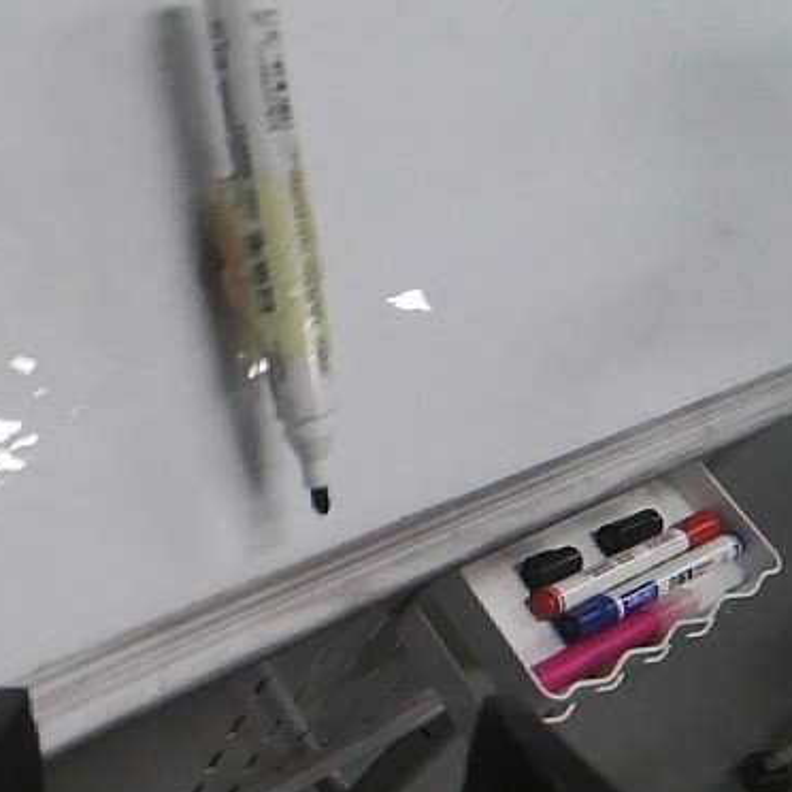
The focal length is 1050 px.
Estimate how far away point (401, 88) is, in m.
0.286
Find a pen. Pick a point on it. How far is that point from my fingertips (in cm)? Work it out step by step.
Where the fingertips would meet: pixel (257, 767), depth ≈ 11.6 cm
Pen: pixel (277, 237), depth ≈ 24.5 cm
Forward = object depth - fingertip depth = 24.5 - 11.6 = 12.9 cm
Right of the fingertips ≈ 0.4 cm
Down from the fingertips ≈ -8.7 cm
Straight-line distance = sqrt(forward^2 + right^2 + down^2) = sqrt(12.9^2 + 0.4^2 + (-8.7)^2) = 15.6 cm
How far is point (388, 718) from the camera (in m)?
0.750
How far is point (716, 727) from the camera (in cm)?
149.6
